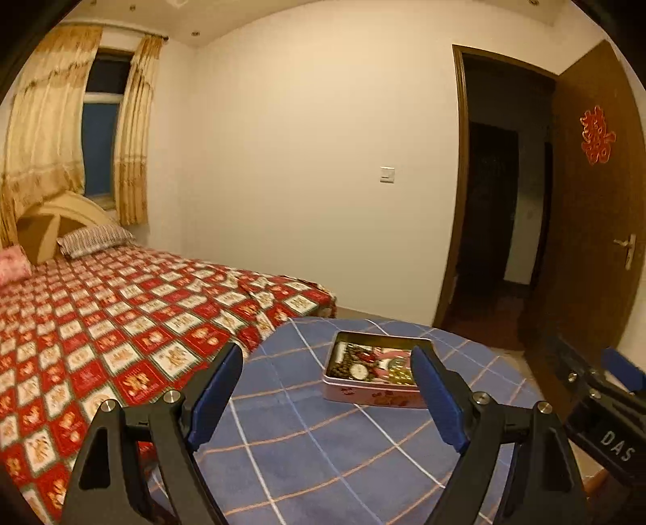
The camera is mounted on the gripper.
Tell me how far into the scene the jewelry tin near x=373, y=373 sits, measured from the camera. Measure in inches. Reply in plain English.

Along the camera's viewing axis, the jewelry tin near x=373, y=373 is 16.3 in out.

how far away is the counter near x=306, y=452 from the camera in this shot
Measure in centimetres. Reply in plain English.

The camera is separated from the counter near x=306, y=452 by 26.4 cm.

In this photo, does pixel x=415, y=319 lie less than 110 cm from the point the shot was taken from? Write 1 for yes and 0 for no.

0

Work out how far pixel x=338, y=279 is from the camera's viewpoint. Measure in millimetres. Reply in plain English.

The estimated depth of pixel x=338, y=279 from the camera is 1697 mm.

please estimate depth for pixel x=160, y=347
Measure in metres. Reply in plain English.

Along the camera's viewing axis, pixel x=160, y=347 is 0.413 m out.

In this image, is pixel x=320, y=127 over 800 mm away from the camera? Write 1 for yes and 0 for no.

1

